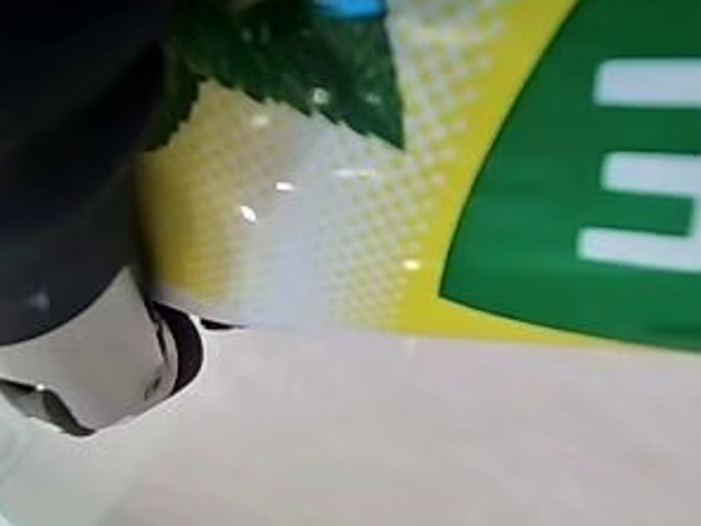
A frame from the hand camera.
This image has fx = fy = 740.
Q: Checking: how far is the surface at (278, 112) from the surface at (413, 39) in mm? Number only.
A: 20
Q: The surface at (190, 294): less than 70 millimetres from camera? Write 1 for yes and 0 for no.
A: 0
Q: Which of the surface at (479, 209) and the surface at (13, 219) is the camera farther from?
A: surface at (479, 209)
Q: How far does the camera sit from the surface at (74, 140) in mm? Number only.
A: 68
Q: The surface at (278, 112) is how far from the camera in mm? Number only.
A: 97
Q: Taking 70 millimetres as the threshold, is the surface at (446, 34) beyond it from the camera? Write 1 for yes and 0 for no.
A: 1
Q: Can you tell how far the surface at (413, 39) is from the camera in mm? Number only.
A: 88
